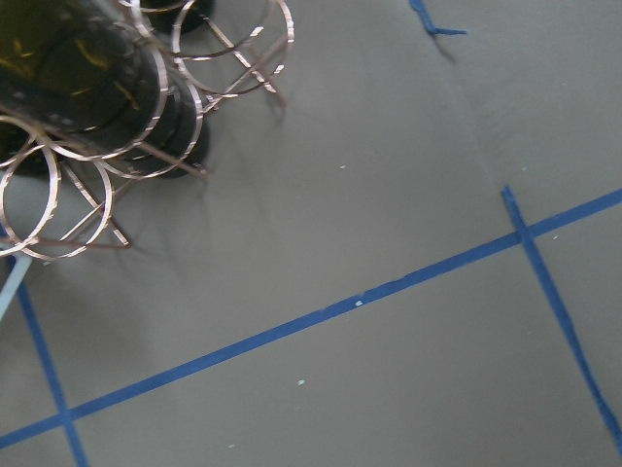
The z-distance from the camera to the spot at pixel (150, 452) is 36cm.
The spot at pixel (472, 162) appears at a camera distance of 36cm.
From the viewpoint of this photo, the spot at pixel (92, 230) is 38cm away.
